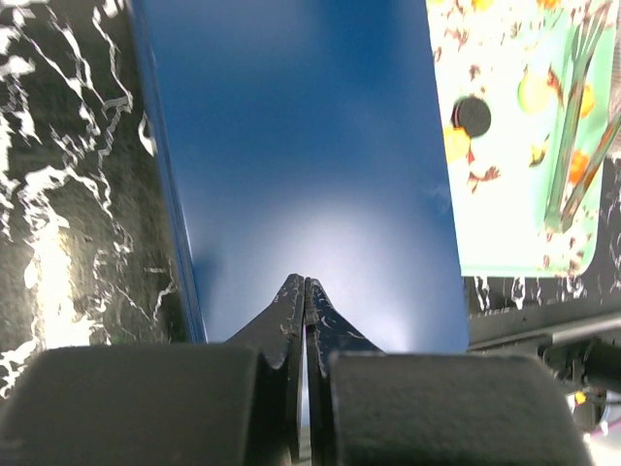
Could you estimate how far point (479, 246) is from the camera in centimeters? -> 42.6 cm
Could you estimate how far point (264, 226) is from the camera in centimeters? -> 23.3 cm
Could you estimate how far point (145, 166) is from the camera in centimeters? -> 29.0 cm
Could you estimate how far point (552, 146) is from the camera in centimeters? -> 46.9 cm
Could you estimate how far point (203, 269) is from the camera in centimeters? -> 21.9 cm
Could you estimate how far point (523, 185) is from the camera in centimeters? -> 45.1 cm
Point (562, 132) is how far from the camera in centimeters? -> 47.3 cm
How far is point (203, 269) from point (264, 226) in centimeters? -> 4.4 cm
